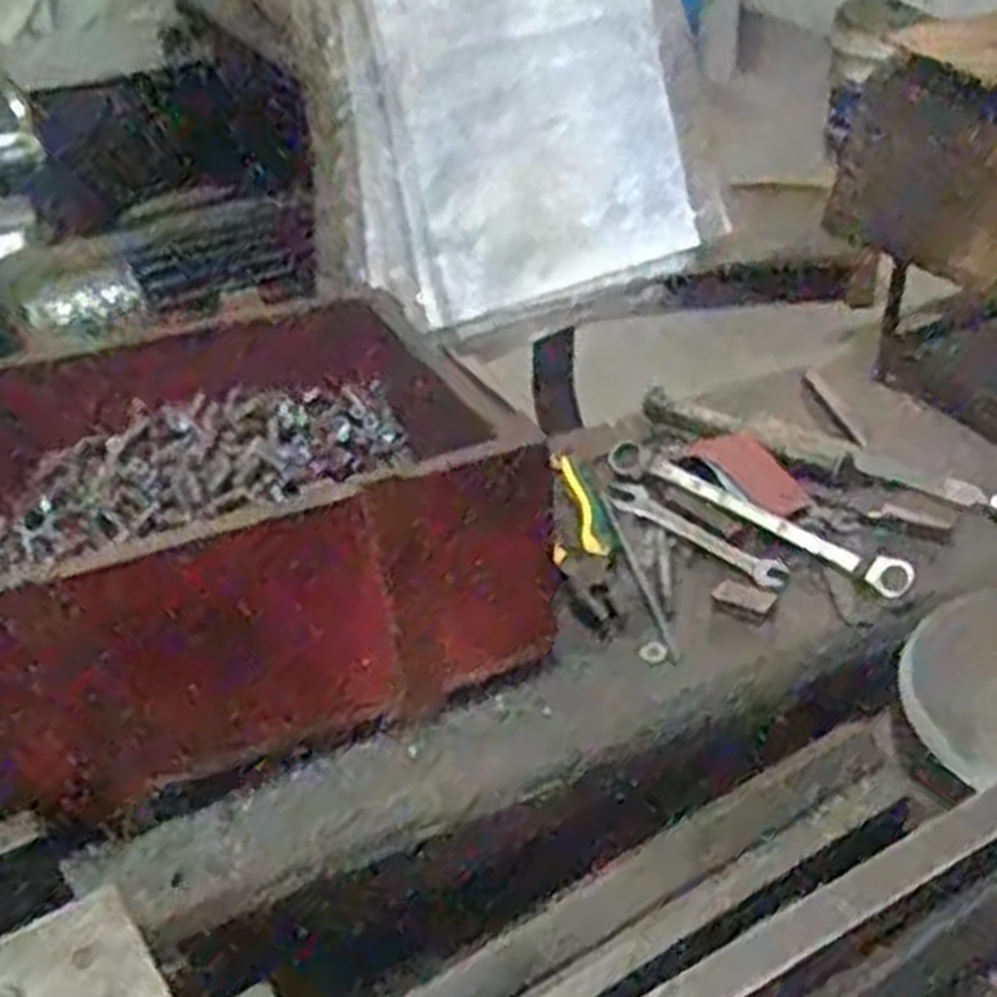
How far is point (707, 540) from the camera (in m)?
0.858
